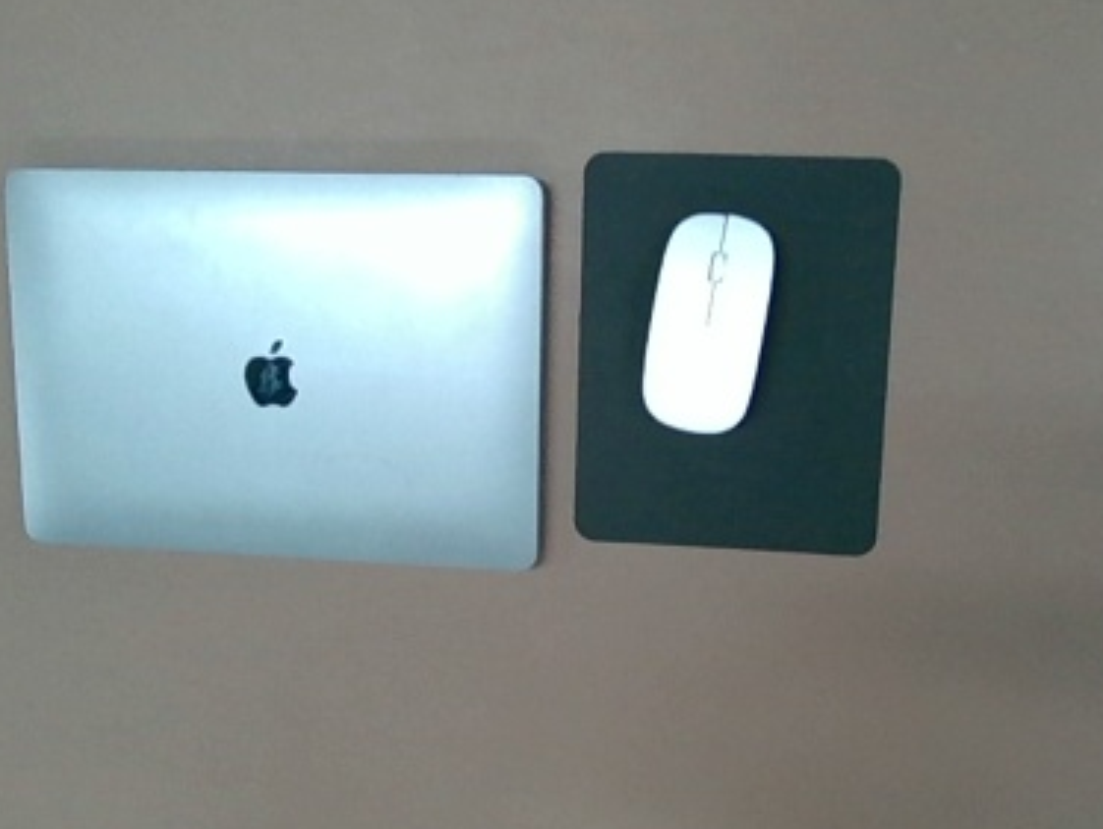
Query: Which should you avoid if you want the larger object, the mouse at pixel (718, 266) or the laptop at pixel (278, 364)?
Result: the mouse
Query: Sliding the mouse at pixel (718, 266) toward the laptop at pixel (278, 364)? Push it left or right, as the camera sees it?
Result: left
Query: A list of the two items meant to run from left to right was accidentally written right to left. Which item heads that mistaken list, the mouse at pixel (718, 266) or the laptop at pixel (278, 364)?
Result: the mouse
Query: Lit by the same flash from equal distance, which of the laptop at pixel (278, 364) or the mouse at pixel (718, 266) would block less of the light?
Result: the mouse
